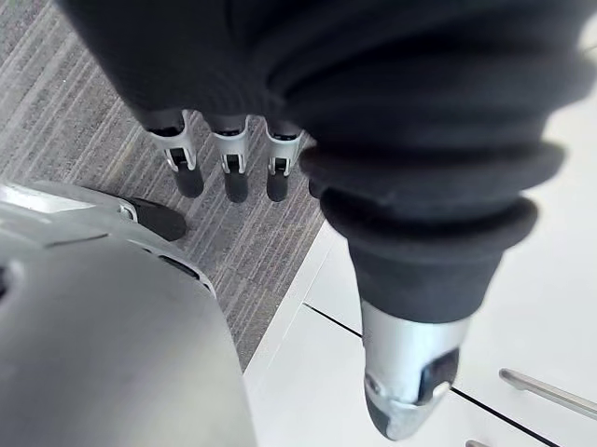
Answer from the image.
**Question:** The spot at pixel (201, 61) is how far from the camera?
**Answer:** ~7.1 centimetres

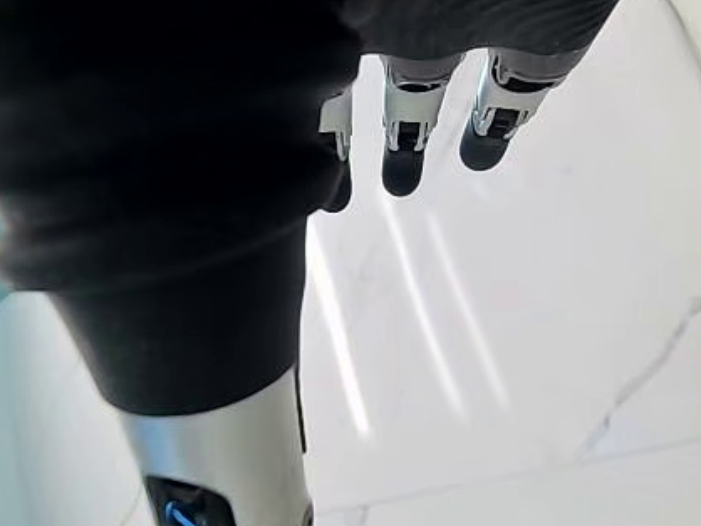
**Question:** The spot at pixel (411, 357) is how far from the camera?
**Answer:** ~58.8 centimetres

